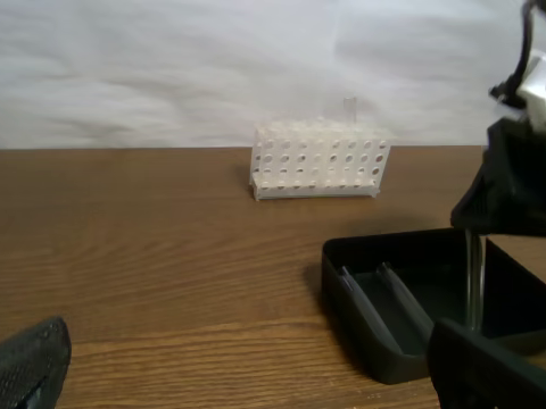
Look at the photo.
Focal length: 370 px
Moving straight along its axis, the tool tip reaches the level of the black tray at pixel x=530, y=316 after 193 millimeters.
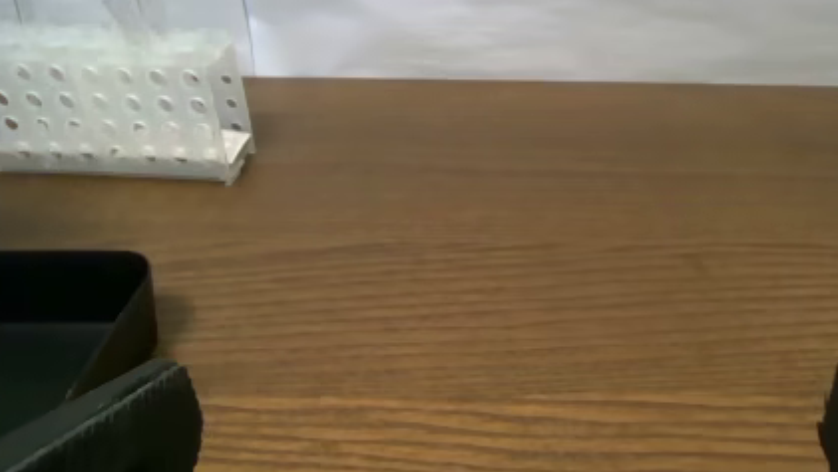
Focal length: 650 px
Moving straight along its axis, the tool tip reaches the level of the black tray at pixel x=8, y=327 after 187 millimeters.
